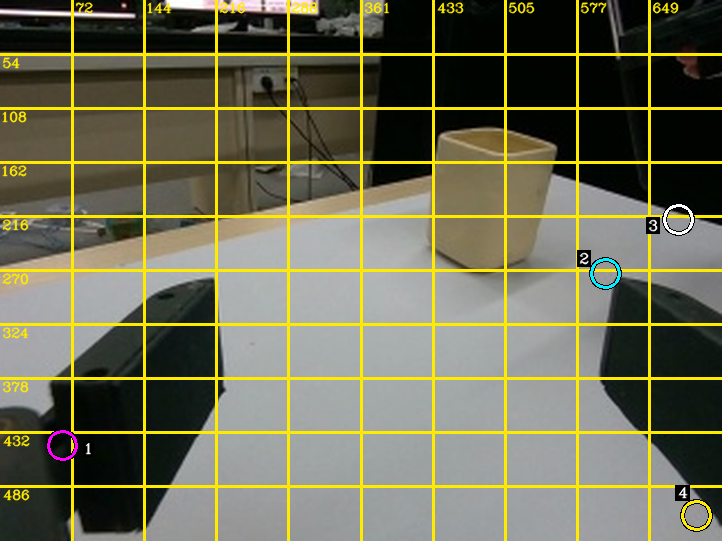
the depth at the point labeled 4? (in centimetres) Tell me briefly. Approximately 24.0 centimetres.
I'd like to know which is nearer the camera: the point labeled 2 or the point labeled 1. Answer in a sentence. The point labeled 1 is closer.
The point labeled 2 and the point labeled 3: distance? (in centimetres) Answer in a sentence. My estimate is 26.1 centimetres.
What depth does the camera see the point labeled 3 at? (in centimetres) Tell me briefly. 65.2 centimetres.
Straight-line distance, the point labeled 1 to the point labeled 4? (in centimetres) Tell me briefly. About 29.0 centimetres.
